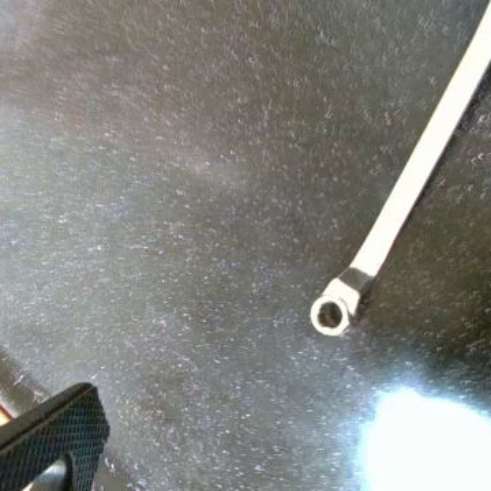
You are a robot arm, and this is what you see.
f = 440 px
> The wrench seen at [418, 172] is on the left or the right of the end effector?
right
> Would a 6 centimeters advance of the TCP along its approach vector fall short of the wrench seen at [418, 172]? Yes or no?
yes
